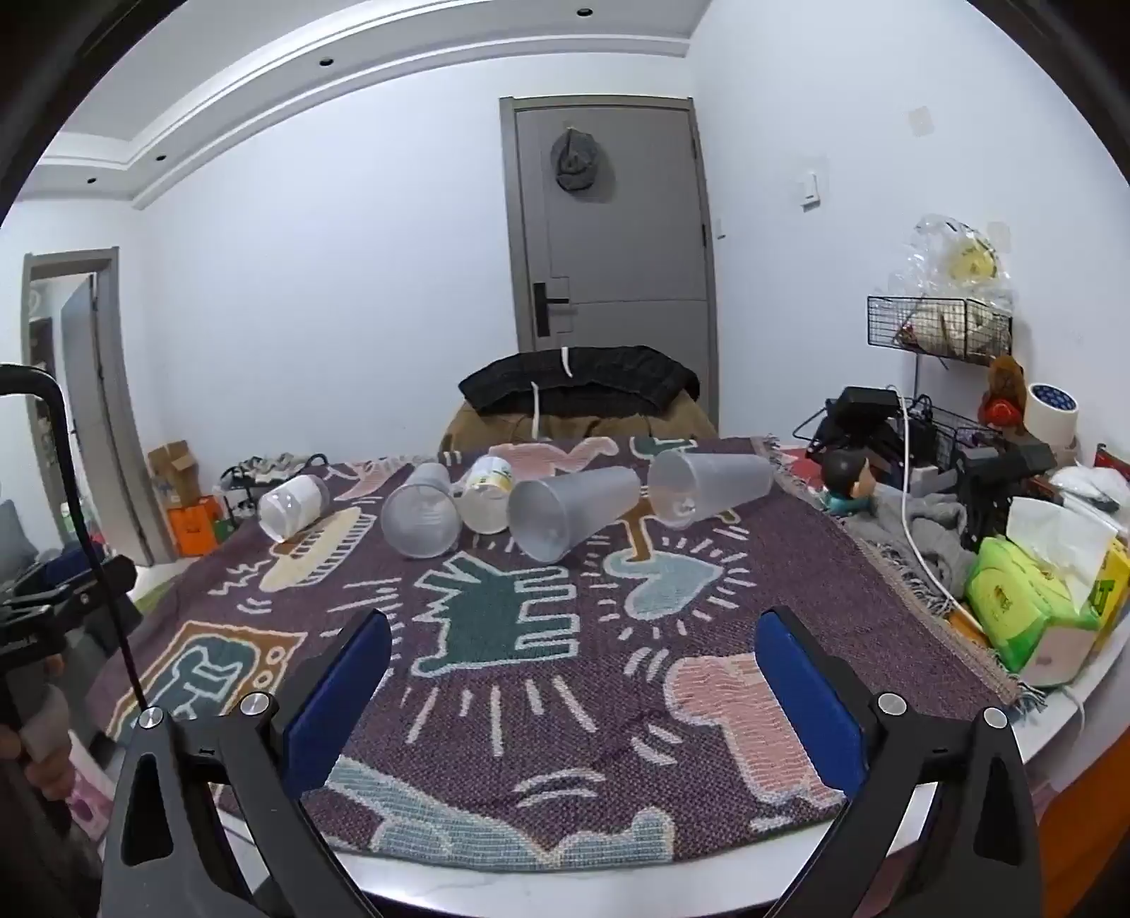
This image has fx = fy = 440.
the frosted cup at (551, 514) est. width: 67 mm.
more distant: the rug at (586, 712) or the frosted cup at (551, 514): The frosted cup.
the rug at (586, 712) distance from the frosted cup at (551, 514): 197 mm.
